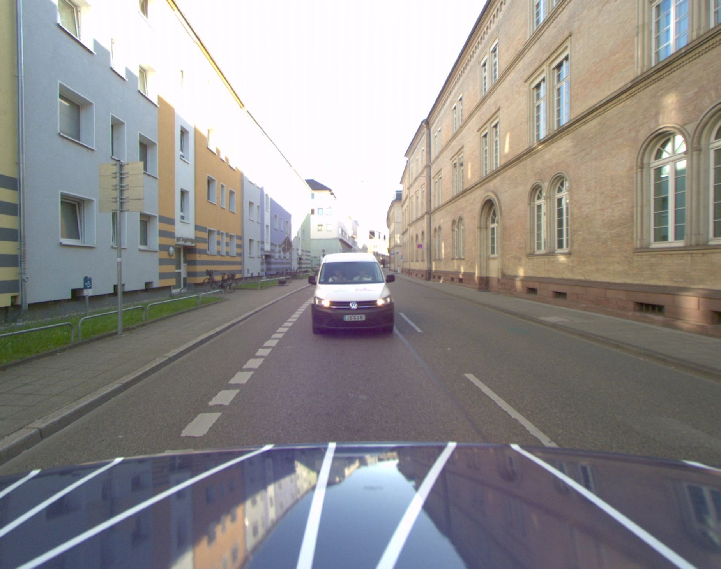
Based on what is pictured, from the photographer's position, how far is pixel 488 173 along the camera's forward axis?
18334 millimetres

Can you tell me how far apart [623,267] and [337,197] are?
66.3 m

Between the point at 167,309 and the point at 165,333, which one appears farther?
the point at 167,309

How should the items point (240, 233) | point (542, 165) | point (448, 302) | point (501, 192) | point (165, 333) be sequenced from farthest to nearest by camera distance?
point (240, 233) > point (501, 192) > point (448, 302) > point (542, 165) > point (165, 333)

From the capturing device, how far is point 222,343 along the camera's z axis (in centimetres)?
747

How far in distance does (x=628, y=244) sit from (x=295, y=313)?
370 inches

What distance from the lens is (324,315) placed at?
23.9ft

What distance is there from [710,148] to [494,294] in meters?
11.2

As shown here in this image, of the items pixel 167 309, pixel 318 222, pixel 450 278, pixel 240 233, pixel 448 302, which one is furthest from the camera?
pixel 318 222

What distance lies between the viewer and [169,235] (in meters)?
13.7

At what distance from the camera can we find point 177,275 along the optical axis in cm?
1539

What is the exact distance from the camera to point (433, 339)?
7.84 m

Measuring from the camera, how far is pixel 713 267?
7456 millimetres

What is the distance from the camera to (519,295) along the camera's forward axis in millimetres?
15209

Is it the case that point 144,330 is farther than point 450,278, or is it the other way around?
point 450,278

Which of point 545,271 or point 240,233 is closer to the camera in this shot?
point 545,271

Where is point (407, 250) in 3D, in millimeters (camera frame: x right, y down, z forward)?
(6150, -4707, 49306)

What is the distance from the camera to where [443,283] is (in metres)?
26.5

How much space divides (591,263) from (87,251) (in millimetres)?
14444

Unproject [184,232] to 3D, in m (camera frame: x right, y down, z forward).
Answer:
(-7.85, -2.28, 14.98)

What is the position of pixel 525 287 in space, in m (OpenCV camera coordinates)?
(6.49, 0.07, 14.73)

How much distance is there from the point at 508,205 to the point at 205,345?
46.8 ft

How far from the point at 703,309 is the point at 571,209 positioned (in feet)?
16.6
